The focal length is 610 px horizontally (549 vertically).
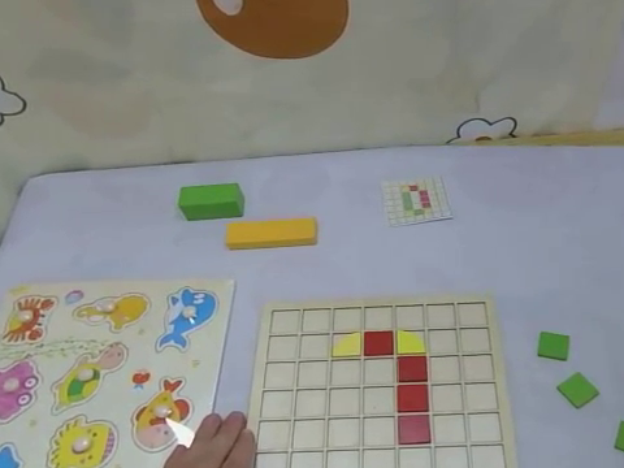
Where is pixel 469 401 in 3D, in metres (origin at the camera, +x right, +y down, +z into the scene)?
(0.133, 0.158, 0.493)

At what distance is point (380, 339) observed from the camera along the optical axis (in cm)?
54.7

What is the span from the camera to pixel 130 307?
613 mm

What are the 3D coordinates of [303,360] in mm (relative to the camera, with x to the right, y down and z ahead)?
(-7, 126, 547)

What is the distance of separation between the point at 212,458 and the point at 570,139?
1.750 ft

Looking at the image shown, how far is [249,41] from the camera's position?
1.938 feet

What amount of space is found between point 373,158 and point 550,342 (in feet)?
1.042

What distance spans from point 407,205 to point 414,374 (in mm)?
214

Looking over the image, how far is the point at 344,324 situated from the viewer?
0.564 meters

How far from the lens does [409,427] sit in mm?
490

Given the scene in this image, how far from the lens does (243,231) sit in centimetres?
64.3

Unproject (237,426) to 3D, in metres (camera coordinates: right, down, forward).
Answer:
(-0.061, 0.178, 0.515)

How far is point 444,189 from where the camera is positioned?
2.141 ft

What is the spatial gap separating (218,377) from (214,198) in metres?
0.214

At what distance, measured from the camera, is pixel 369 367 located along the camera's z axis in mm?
530

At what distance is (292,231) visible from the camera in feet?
2.100
